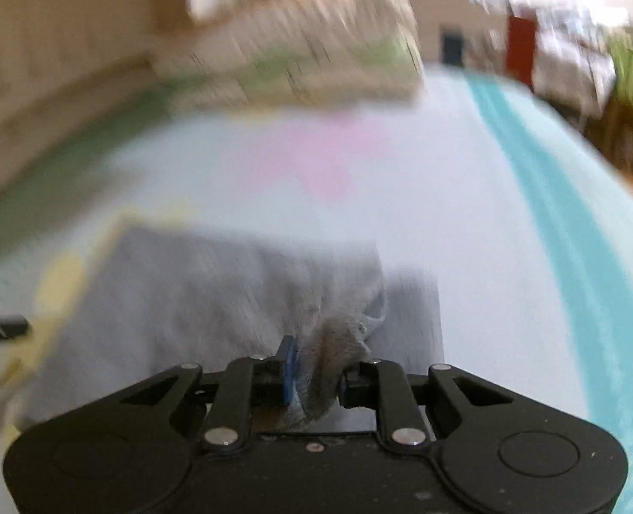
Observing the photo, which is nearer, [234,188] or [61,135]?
[234,188]

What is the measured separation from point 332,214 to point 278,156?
0.19m

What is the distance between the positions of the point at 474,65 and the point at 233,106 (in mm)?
807

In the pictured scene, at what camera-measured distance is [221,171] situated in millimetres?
474

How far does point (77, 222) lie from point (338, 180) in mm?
434

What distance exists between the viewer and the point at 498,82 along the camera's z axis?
2.760 feet

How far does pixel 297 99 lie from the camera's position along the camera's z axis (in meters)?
0.67

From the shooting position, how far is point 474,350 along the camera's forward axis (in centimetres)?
21.7

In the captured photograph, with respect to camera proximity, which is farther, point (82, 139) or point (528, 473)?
point (82, 139)

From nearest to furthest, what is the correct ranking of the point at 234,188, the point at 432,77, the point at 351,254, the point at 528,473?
the point at 528,473 < the point at 351,254 < the point at 234,188 < the point at 432,77

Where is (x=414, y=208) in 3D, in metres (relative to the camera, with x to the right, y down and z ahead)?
(0.112, -0.056, 0.352)

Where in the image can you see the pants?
[222,295]

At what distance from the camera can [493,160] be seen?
1.422 ft

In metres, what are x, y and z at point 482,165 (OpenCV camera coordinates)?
(0.251, -0.142, 0.423)

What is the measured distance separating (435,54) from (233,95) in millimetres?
690

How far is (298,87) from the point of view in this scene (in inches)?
25.47

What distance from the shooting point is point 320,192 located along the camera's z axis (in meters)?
0.39

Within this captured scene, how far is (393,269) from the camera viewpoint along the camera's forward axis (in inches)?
11.28
